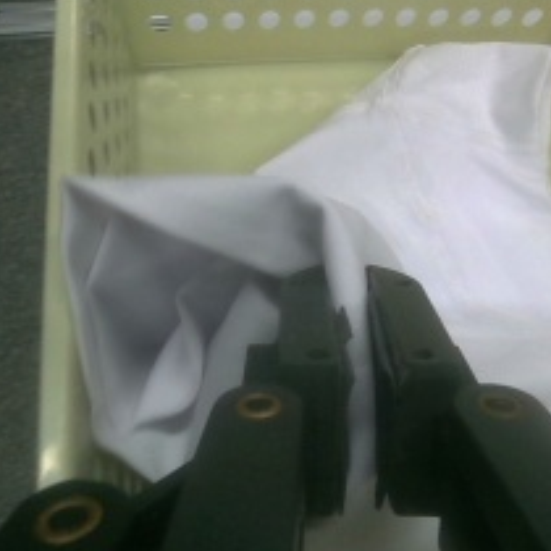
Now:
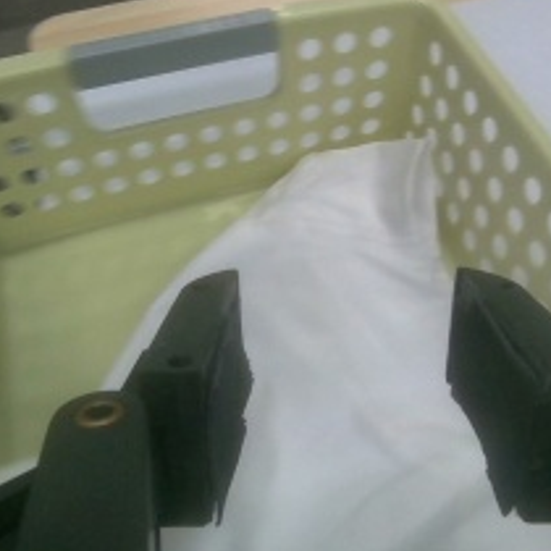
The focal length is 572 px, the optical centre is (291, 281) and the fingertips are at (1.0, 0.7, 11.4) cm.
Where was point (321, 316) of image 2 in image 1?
[431, 216]
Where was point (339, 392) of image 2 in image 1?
[451, 296]
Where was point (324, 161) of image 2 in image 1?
[441, 54]
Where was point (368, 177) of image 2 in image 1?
[487, 79]
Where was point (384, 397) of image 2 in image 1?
[497, 308]
